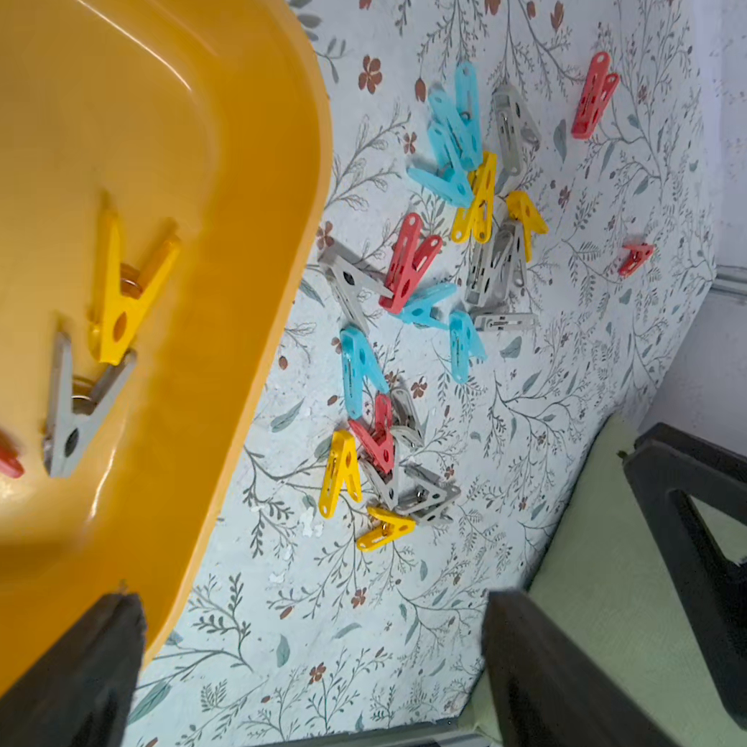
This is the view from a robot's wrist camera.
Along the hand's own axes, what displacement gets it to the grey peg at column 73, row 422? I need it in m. left by 0.099 m / down by 0.024 m / forward by 0.096 m
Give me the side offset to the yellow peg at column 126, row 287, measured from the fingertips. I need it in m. left by 0.080 m
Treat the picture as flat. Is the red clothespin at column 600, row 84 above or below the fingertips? above
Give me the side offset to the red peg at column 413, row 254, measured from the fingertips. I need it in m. right by 0.054 m
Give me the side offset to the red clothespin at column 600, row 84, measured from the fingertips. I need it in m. right by 0.217 m
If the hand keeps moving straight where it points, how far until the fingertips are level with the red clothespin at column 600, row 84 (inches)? 14.2 in
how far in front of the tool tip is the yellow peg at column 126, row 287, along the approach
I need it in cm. 12.1 cm
